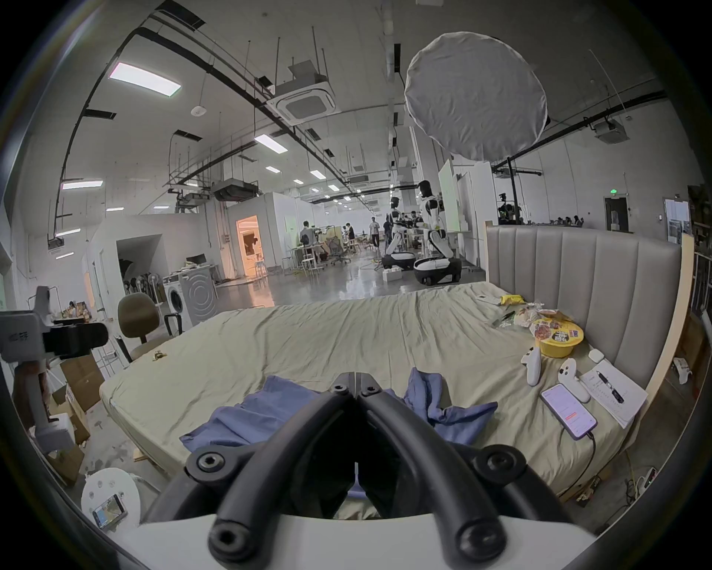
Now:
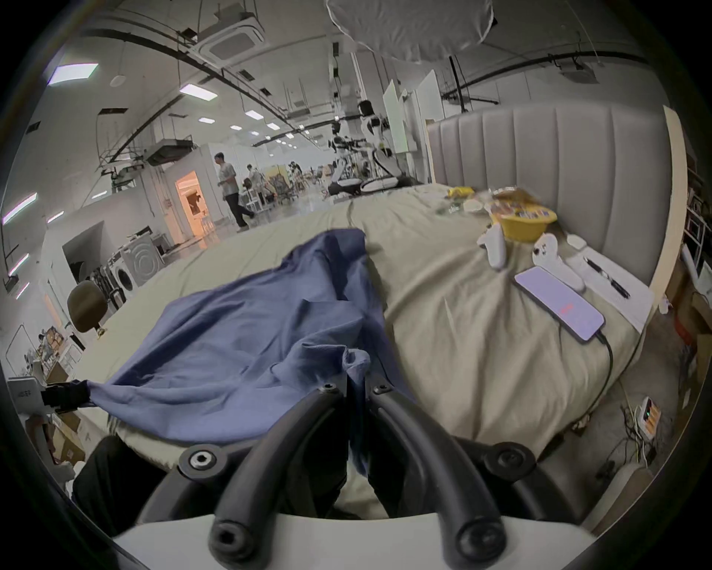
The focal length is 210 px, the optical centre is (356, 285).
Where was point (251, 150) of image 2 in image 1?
[310, 206]
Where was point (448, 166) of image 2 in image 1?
[502, 268]
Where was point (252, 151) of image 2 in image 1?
[311, 207]
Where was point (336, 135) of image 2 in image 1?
[394, 209]
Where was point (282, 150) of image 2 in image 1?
[338, 210]
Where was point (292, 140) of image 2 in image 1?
[349, 202]
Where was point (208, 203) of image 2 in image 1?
[264, 248]
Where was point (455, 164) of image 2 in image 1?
[508, 268]
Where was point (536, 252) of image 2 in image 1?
[561, 371]
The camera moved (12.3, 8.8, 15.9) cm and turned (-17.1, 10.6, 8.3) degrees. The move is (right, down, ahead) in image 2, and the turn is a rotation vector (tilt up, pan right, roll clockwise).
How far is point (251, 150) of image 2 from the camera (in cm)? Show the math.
In image 1: (310, 206)
Lens distortion: too large to triangulate
Depth by eye ≈ 572.1 cm
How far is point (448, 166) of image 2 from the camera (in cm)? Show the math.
In image 1: (502, 268)
Lens distortion: too large to triangulate
Depth by eye ≈ 82.8 cm
